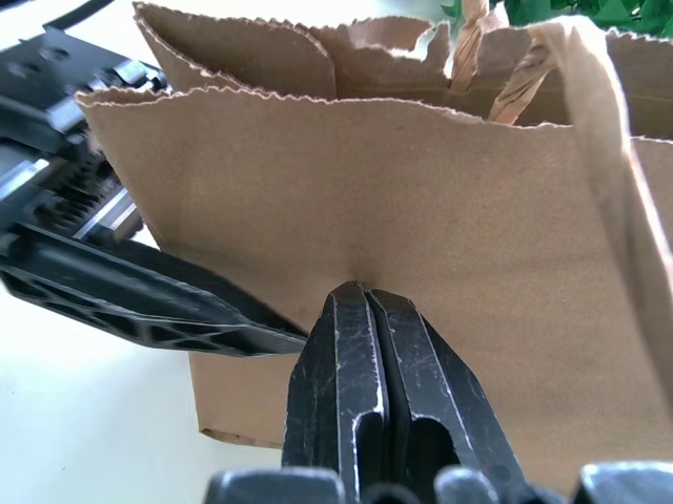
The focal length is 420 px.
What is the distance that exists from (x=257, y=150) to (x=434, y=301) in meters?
0.05

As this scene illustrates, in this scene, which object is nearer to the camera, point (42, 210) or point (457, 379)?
point (457, 379)

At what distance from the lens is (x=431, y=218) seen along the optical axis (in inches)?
3.36

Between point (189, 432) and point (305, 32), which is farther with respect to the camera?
point (189, 432)

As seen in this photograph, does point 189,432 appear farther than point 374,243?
Yes

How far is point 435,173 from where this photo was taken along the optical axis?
0.255 ft

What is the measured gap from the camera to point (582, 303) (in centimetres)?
9.4

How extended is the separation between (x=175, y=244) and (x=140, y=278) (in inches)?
0.52

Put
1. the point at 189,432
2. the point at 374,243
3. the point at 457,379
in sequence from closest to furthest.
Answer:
the point at 457,379 < the point at 374,243 < the point at 189,432

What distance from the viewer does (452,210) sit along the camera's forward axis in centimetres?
8.3

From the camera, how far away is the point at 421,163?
7.7 centimetres

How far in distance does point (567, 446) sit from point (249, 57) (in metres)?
0.14

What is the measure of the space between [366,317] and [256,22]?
58 mm

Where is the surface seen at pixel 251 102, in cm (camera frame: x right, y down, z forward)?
(-1.4, -2.7, 7.4)

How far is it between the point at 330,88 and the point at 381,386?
2.28 inches

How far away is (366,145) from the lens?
7.5cm

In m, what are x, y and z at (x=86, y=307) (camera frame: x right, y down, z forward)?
(-0.062, 0.014, 0.103)

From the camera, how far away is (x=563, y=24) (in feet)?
0.22

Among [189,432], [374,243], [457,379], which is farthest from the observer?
[189,432]

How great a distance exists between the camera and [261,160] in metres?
0.08

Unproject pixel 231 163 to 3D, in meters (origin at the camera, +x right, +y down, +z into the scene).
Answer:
(-0.020, -0.018, 0.083)

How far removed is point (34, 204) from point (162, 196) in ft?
0.12

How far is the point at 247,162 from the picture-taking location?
0.270 ft
